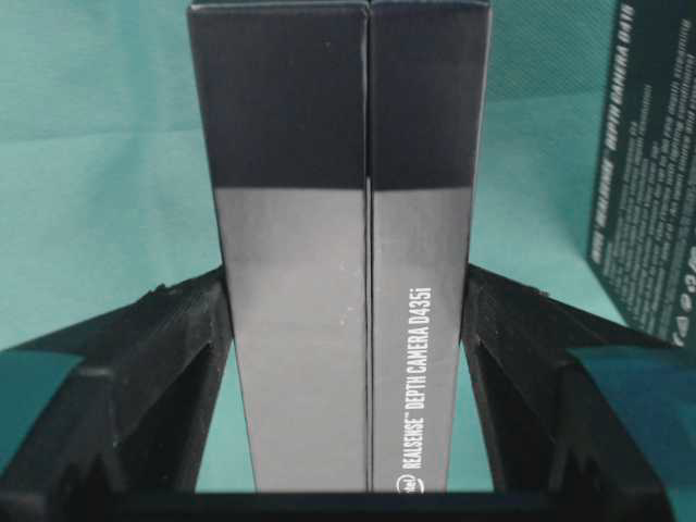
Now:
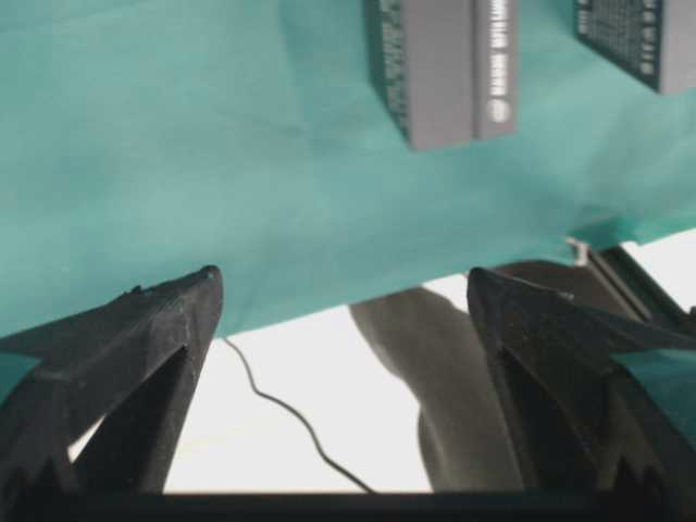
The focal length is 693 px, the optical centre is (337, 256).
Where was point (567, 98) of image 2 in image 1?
hidden
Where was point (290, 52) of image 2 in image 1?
[162, 237]
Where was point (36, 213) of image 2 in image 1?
out of view
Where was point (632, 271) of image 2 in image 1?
out of view
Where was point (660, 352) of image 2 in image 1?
on the gripper
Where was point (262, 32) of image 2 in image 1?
[120, 207]
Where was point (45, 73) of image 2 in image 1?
out of view
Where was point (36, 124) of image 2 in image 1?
out of view
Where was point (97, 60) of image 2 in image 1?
out of view
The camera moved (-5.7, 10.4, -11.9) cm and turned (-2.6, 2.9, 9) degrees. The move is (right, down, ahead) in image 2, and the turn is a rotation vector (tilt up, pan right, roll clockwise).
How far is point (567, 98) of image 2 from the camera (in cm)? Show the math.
Match in image 1: hidden, so can't triangulate
Depth ≈ 43.4 cm
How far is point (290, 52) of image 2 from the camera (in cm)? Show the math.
Match in image 1: (162, 237)
Lens distortion: small
With the camera's turn undone = (162, 237) rotated by (2.6, -2.9, -9) degrees = (121, 236)
Parallax in y = 236 - 52 = 184 px
Pixels from centre = 236 - 256 = -20 px
Depth = (focal length · move down - pixels from centre · move ahead) / parallax = (693 · 10.4 - (-20) · (-11.9)) / 184 = (7207.2 - 238) / 184 = 6969.2 / 184 = 37.9 cm
